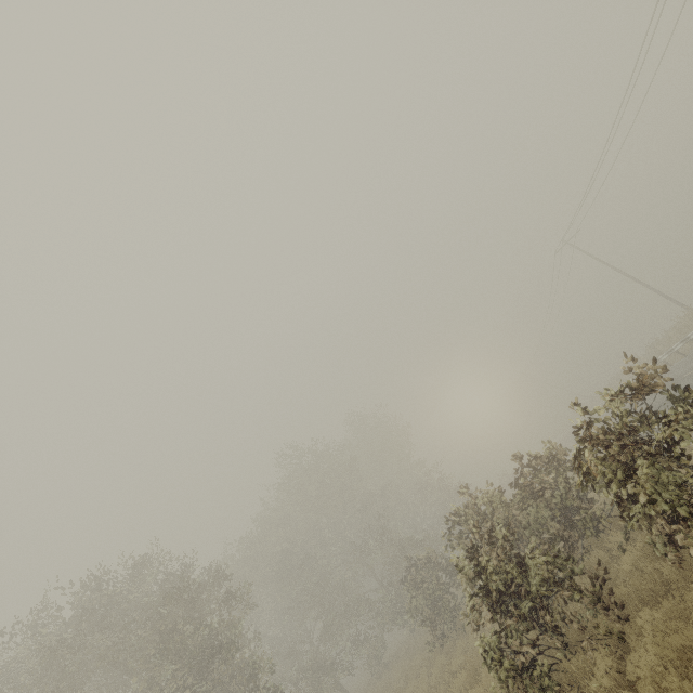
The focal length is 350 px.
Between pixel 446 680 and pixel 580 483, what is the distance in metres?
11.0

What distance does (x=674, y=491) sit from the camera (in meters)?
4.79

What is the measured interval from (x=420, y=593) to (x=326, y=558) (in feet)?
40.7

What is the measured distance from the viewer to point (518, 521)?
10133mm

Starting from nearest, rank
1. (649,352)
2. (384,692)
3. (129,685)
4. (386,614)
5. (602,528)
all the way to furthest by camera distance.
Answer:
(602,528), (129,685), (384,692), (386,614), (649,352)

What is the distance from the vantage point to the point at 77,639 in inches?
480

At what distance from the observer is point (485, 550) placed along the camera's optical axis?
269 inches

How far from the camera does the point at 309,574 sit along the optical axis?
24453 millimetres

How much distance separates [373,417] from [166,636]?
2778 centimetres

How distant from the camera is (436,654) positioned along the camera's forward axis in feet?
47.7

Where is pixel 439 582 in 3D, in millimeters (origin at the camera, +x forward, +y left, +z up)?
(16156, -4317, -10981)

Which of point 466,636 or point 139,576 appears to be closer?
point 466,636

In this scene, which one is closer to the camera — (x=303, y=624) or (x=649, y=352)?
(x=303, y=624)

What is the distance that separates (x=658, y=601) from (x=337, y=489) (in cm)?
2390

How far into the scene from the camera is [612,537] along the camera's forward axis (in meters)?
8.75

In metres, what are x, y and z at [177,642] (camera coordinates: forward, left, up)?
(12.15, 5.94, -10.38)

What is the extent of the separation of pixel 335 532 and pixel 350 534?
1.68m

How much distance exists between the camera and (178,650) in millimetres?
12047

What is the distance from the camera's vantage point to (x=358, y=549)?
25.1 meters

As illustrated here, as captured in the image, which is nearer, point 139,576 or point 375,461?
point 139,576

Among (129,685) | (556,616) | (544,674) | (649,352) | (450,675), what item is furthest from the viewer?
(649,352)
